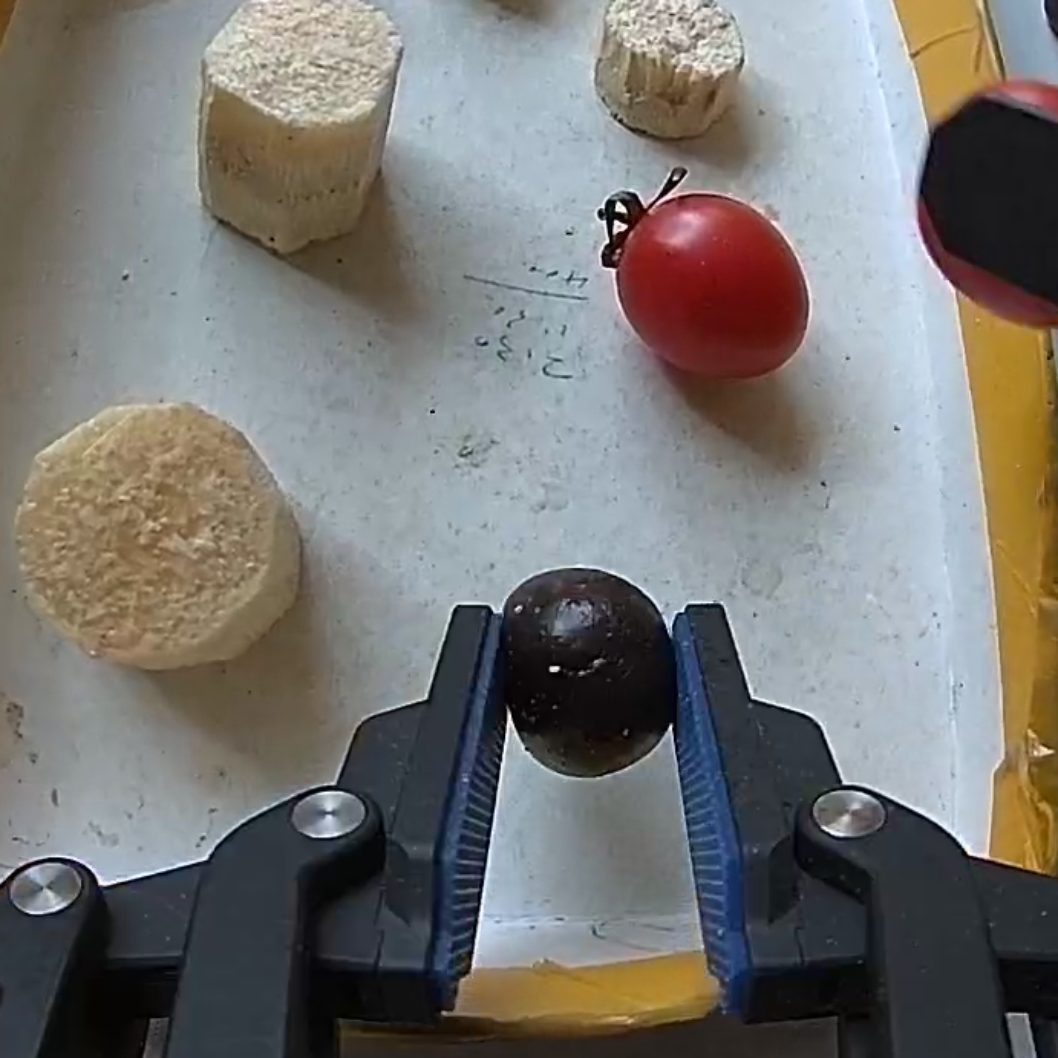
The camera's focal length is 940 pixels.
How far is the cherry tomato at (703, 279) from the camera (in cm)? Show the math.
Physical size ≈ 3.1 cm
Endpoints: (621, 313), (790, 245)
Size in the image = √((790 − 621)² + (313 − 245)²) = 182 px
Distance from the camera = focal length × physical size / size in the image = 940 × 3.1 / 182 = 16.0 cm
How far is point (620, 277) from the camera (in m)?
0.155
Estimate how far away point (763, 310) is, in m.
0.151
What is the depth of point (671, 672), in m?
0.115
